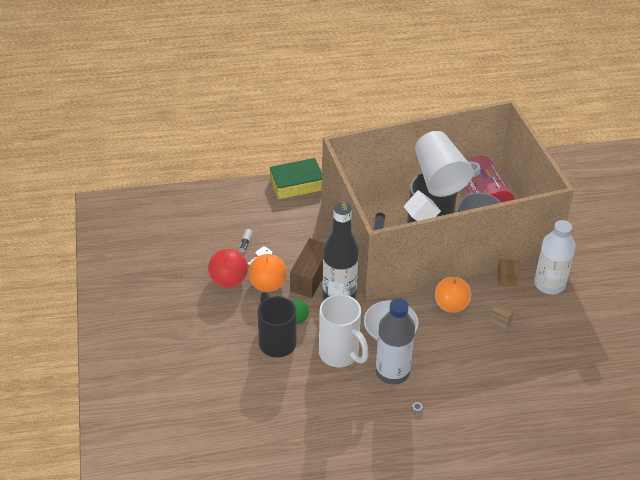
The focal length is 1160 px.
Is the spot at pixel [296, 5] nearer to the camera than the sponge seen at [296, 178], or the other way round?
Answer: The sponge seen at [296, 178].
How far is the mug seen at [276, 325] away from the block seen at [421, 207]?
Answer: 0.34 metres.
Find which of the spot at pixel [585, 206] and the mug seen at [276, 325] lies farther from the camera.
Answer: The spot at pixel [585, 206].
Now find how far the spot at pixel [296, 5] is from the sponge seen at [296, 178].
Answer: 1.70 metres.
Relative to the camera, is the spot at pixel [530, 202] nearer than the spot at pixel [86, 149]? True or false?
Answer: True.
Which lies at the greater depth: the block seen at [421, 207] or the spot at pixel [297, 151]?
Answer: The spot at pixel [297, 151].
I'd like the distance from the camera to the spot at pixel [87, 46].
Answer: 3.64 metres.
